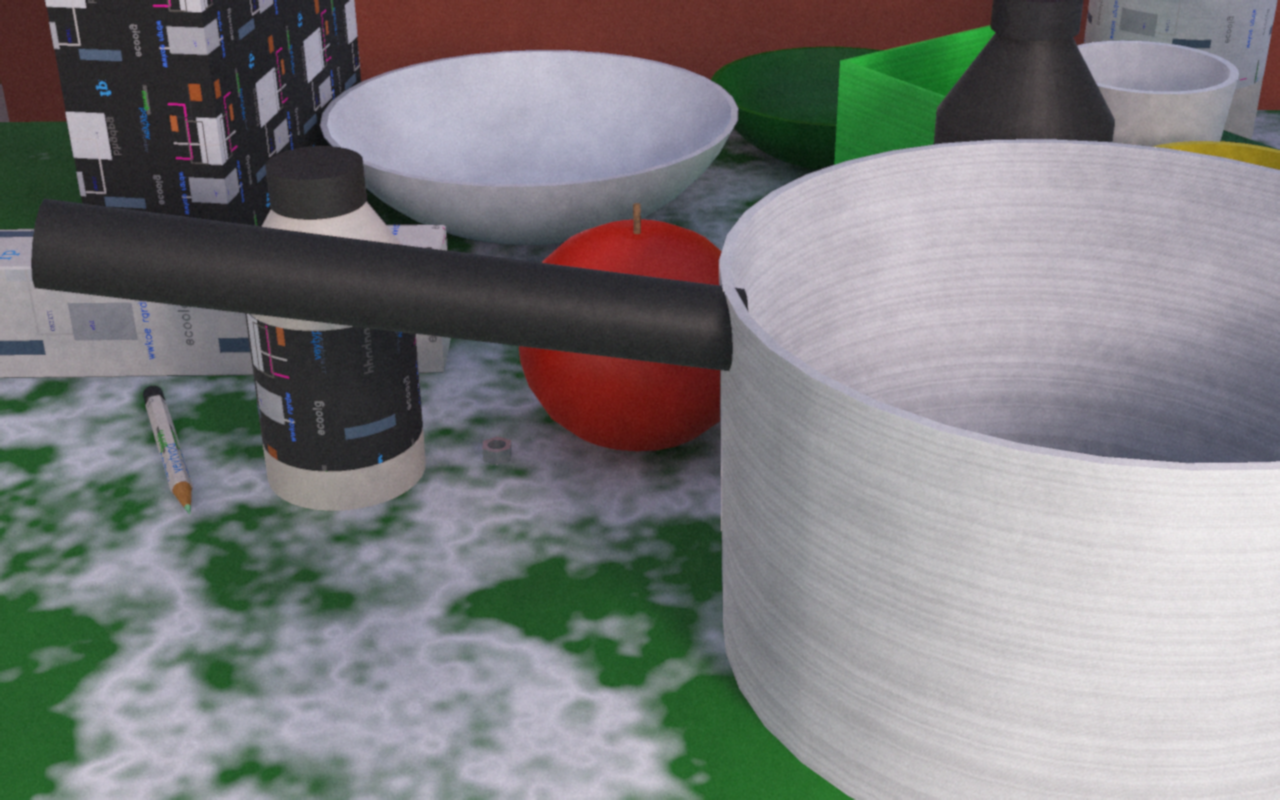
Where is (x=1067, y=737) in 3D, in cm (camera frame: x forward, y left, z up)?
(37.4, -9.8, -7.7)

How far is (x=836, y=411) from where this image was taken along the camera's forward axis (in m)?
0.37

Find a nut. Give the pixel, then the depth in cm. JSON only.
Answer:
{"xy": [497, 450], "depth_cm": 56.0}

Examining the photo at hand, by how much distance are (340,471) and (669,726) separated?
0.499 feet

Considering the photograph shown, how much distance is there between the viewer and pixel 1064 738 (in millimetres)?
375

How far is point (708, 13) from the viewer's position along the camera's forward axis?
3.576 ft

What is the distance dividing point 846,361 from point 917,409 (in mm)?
38

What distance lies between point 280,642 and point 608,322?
0.491ft

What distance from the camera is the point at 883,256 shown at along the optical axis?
1.683 feet

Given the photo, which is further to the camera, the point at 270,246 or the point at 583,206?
the point at 583,206

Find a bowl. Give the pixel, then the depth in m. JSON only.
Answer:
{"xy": [531, 140], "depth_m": 0.815}

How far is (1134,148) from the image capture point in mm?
502

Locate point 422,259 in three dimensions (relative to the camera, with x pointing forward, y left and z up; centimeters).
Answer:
(39.8, 5.3, 3.4)

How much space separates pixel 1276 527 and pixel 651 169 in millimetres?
379

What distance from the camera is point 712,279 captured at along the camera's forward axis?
0.54 metres

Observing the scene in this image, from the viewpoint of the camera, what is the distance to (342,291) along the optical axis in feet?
1.29

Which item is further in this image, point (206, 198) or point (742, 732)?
point (206, 198)

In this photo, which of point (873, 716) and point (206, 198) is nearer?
point (873, 716)

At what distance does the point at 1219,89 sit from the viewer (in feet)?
1.96
